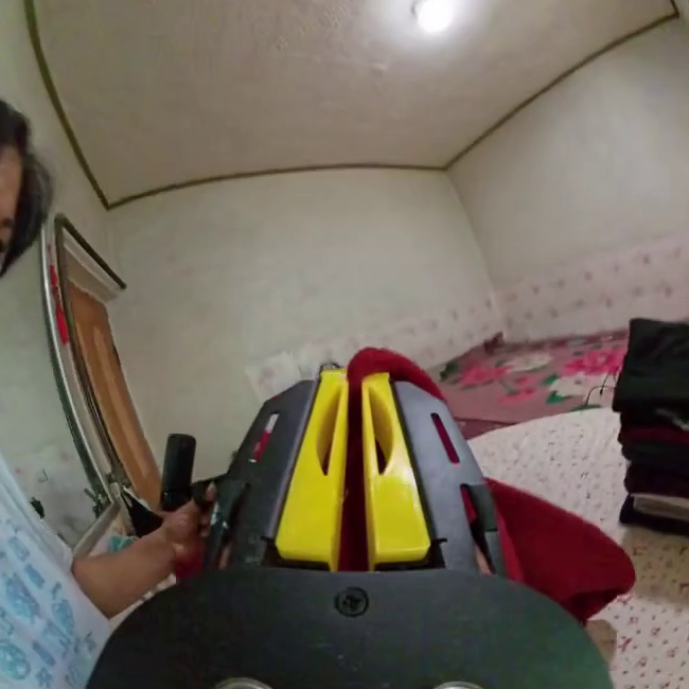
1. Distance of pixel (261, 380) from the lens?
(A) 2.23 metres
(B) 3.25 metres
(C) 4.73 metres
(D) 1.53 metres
(A)
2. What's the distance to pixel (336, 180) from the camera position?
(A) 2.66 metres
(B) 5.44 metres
(A)
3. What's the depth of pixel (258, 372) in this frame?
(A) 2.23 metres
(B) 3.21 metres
(A)
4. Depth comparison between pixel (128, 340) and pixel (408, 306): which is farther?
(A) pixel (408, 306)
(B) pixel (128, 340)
(A)
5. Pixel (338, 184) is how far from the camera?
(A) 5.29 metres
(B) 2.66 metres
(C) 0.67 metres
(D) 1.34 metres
(B)
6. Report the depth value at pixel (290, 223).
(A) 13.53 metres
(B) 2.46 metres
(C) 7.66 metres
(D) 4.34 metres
(B)
